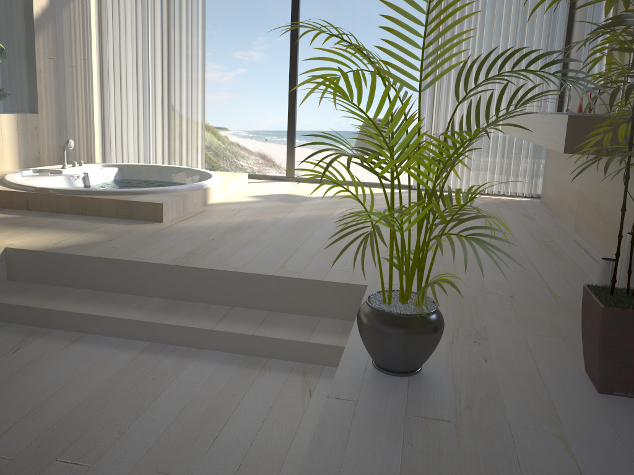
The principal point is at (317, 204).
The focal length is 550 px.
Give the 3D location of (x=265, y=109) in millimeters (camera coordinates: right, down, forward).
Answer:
(-1444, -2669, 15304)

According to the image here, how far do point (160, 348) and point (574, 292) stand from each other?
182cm

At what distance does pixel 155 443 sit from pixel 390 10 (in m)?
14.7

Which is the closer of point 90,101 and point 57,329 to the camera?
point 57,329

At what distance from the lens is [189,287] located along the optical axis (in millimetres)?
2584

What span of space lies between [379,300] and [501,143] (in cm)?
372

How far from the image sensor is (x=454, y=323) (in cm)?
202

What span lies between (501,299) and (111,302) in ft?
5.74

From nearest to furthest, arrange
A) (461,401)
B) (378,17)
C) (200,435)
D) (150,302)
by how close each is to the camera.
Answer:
1. (461,401)
2. (200,435)
3. (150,302)
4. (378,17)

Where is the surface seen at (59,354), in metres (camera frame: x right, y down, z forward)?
(-1.04, 0.61, 2.21)

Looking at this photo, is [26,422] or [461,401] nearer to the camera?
[461,401]

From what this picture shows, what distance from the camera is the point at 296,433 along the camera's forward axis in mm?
1752

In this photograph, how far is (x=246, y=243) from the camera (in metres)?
3.04

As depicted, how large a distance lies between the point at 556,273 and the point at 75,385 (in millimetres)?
2208

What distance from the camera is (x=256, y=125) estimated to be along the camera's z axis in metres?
15.3

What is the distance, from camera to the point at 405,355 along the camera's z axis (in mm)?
1536

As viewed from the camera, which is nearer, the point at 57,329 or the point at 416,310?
the point at 416,310

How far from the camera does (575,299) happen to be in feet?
7.67

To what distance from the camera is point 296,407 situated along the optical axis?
1901mm

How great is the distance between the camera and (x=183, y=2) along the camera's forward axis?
209 inches

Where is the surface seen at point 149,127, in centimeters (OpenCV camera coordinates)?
(-172, -80, 563)

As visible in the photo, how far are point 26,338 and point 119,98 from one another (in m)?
3.78

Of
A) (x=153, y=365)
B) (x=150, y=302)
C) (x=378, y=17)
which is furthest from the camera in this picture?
(x=378, y=17)
